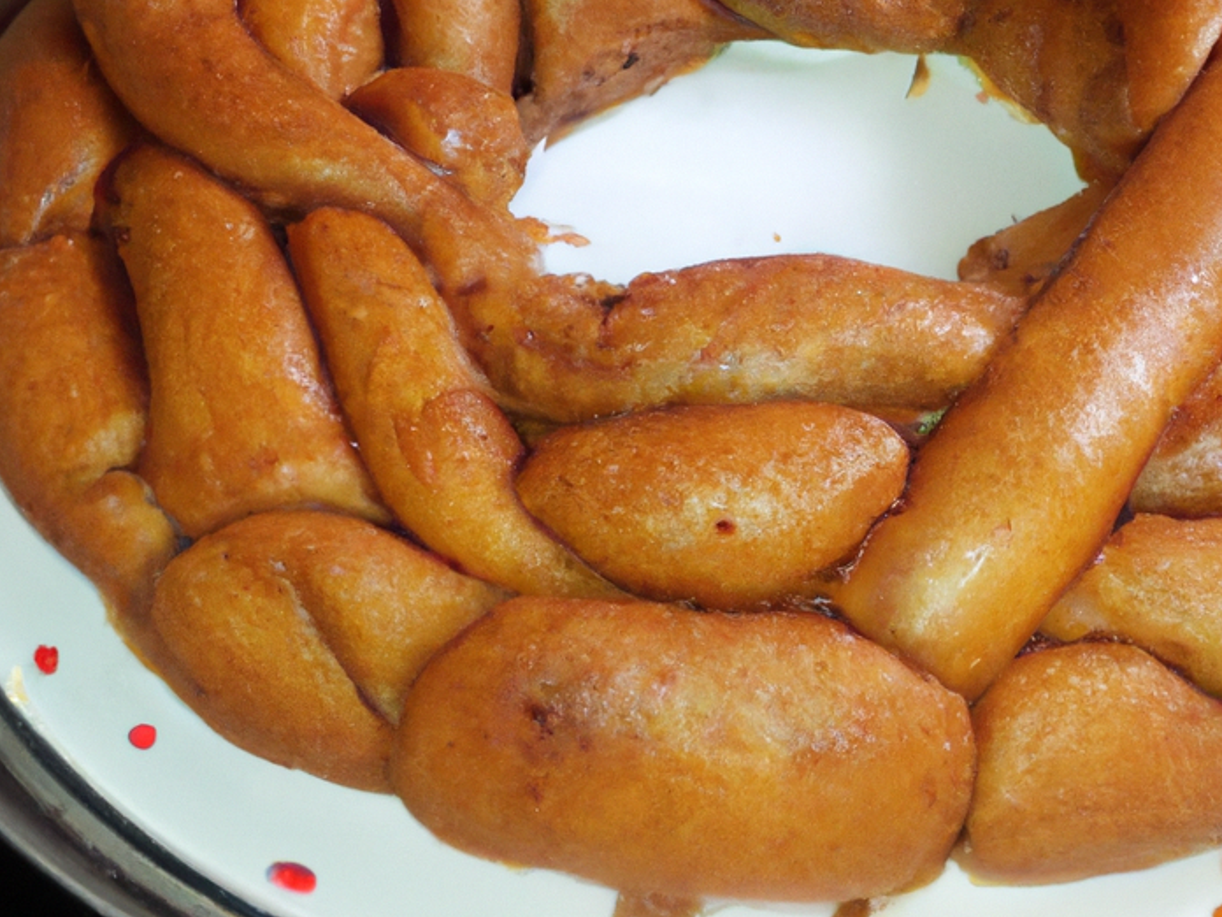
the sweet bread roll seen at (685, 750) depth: 18.3 inches
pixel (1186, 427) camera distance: 19.1 inches
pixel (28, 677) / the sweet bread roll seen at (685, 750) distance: 4.5 inches
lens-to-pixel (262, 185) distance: 19.9 inches
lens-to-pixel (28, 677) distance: 19.7 inches
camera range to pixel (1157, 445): 19.1 inches
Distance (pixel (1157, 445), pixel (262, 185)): 6.1 inches
